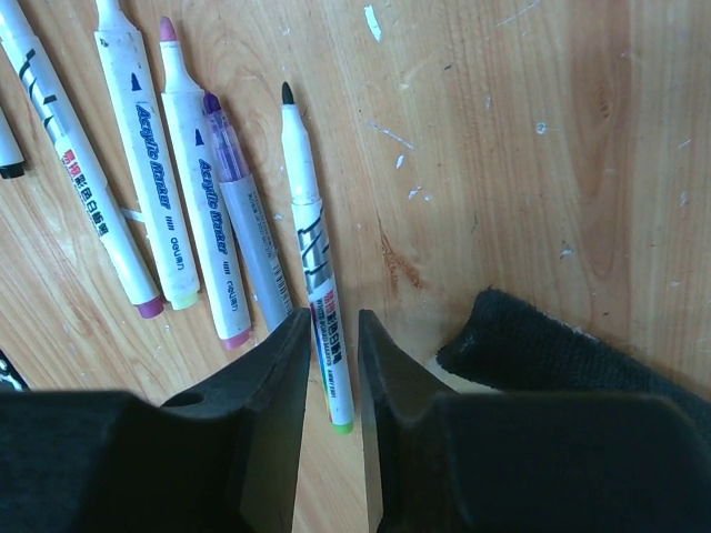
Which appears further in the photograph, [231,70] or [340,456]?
[340,456]

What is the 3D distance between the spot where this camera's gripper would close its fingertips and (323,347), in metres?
0.014

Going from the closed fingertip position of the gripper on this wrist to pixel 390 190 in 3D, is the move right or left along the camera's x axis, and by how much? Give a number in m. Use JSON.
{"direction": "right", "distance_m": 0.018}

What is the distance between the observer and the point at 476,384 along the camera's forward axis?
0.508 ft

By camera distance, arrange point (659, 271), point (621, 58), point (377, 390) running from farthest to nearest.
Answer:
point (659, 271) > point (621, 58) > point (377, 390)

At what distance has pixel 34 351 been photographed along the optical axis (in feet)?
0.675

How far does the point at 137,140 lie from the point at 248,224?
0.043 m

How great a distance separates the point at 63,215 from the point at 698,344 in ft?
0.754

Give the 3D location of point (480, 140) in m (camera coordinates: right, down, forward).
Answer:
(0.037, -0.035, 0.124)

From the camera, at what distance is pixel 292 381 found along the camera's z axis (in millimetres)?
108

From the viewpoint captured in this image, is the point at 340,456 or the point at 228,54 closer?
the point at 228,54

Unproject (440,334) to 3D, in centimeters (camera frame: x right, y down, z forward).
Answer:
(3.2, 2.6, 15.6)

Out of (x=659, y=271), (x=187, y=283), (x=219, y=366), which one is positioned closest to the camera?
(x=659, y=271)

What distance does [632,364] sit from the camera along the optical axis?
13.8 cm

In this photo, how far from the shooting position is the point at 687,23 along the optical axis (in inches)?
4.05

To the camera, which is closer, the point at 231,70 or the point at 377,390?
the point at 377,390

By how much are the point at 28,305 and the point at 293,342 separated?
0.153 meters

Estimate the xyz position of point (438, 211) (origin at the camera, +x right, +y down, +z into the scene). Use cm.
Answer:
(2.7, -1.6, 13.6)

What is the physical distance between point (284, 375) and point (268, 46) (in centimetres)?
9.2

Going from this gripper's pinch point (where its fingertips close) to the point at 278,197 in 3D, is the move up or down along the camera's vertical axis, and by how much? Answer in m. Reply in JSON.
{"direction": "up", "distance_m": 0.042}

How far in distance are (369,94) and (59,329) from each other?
0.572 feet

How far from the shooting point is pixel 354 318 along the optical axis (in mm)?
160

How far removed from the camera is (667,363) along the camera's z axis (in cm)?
14.5

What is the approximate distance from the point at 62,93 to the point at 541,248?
16.0cm

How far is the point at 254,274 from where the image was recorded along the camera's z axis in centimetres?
14.9

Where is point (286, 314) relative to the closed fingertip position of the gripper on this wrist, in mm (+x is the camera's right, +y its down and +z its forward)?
(-17, -1, 6)

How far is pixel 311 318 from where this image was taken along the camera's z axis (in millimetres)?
154
